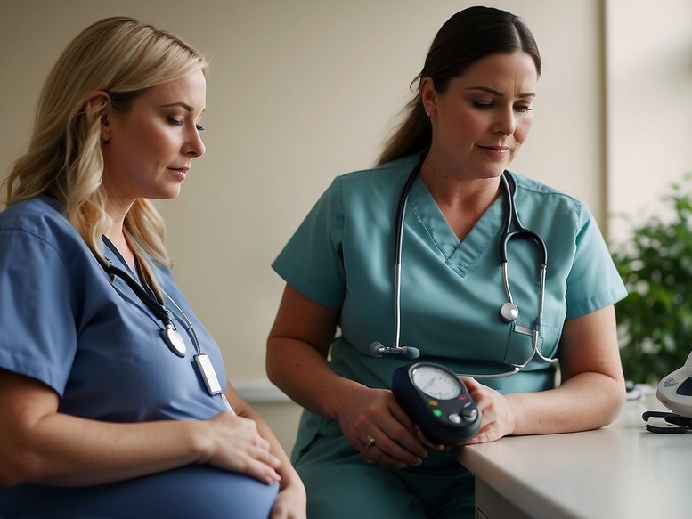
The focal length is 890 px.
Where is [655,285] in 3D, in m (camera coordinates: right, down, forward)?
(0.95, 0.08, 2.75)

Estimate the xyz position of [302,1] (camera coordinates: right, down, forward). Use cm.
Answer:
(-15, -91, 313)

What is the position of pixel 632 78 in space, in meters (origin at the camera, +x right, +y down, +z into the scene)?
(1.01, -0.63, 3.12)

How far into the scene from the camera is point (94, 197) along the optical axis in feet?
4.35

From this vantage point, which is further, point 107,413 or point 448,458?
point 448,458

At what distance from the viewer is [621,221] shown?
3.08 meters

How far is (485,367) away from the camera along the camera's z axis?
1.51m

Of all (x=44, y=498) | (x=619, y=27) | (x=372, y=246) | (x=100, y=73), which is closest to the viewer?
(x=44, y=498)

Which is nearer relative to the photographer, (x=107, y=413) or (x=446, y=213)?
(x=107, y=413)

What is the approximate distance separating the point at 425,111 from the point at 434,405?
727mm

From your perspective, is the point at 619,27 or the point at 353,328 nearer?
the point at 353,328

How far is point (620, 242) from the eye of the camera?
10.1ft

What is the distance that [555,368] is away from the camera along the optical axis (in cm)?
162

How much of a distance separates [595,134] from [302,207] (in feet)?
3.49

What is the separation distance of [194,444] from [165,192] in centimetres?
45

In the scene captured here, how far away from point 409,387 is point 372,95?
206cm

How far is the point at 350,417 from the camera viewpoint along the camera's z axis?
137 cm

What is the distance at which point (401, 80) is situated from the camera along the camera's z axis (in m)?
3.14

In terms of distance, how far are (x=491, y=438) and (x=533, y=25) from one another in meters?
2.21

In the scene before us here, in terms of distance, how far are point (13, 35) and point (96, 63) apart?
2.00 metres

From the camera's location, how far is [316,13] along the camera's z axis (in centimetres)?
313

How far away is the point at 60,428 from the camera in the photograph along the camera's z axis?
103cm

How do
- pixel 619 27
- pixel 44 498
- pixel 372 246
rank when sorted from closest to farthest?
pixel 44 498 → pixel 372 246 → pixel 619 27
